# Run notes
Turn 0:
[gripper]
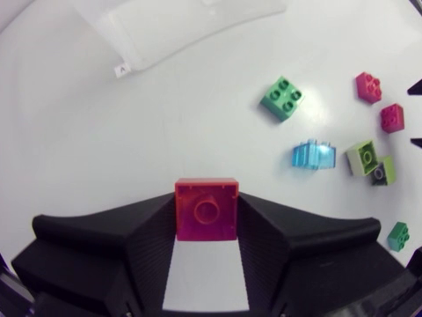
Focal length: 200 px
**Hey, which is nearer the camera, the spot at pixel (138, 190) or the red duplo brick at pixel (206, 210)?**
The red duplo brick at pixel (206, 210).

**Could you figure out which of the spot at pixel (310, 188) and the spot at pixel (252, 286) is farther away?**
The spot at pixel (310, 188).

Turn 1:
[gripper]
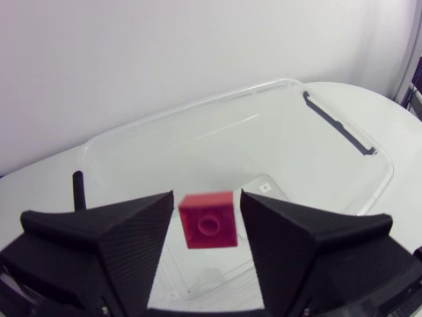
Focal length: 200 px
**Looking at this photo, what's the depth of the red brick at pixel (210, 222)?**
Approx. 97 mm.

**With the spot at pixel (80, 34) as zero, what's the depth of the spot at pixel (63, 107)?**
Approx. 88 mm.

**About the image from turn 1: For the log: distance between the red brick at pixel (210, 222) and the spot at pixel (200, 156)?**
Approx. 158 mm.

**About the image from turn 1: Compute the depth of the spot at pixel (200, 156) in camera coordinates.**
Approx. 250 mm.

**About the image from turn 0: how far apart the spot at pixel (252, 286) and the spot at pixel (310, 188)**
Approx. 146 mm.

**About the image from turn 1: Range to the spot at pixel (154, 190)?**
Approx. 249 mm.

